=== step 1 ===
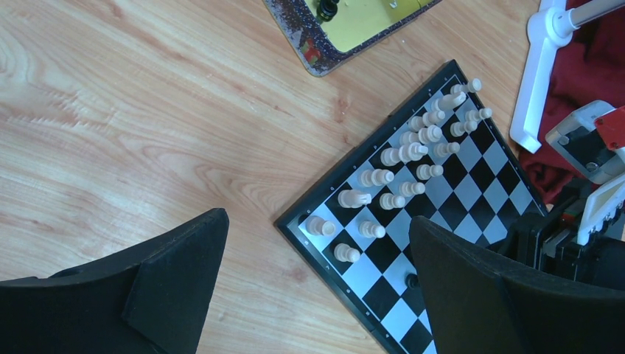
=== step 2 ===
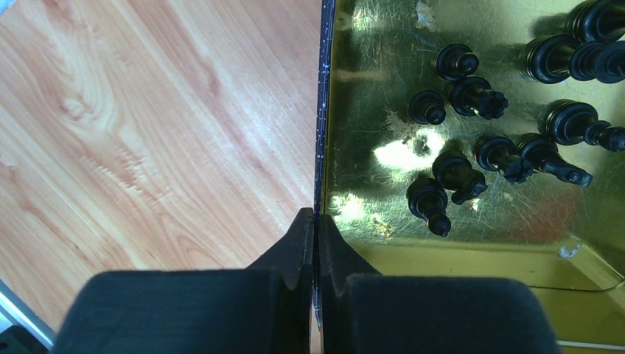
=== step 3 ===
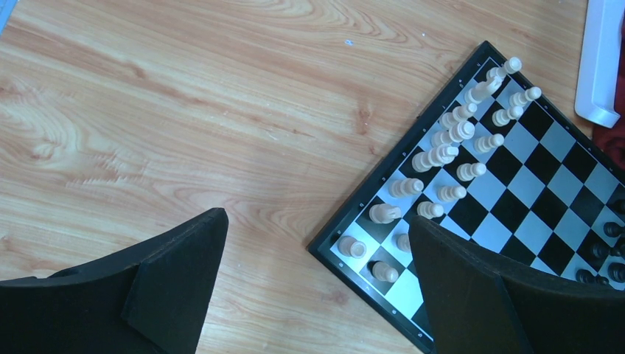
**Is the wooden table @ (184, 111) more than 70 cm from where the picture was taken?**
No.

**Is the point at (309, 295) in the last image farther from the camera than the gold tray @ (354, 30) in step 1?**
No.

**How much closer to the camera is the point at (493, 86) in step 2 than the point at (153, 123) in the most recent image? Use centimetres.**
13.6 cm.

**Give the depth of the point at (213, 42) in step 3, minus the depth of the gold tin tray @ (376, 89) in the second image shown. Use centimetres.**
15.0 cm.

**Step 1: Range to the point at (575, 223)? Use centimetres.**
18.7 cm.

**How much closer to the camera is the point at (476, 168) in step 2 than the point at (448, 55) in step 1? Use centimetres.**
22.9 cm.

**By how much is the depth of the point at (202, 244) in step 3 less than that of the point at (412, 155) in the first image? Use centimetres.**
15.9 cm.

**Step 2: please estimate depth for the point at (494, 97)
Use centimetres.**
13.0 cm.

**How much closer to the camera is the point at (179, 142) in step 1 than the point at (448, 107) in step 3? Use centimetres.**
4.2 cm.

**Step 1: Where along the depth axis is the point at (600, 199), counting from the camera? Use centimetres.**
18.3 cm.

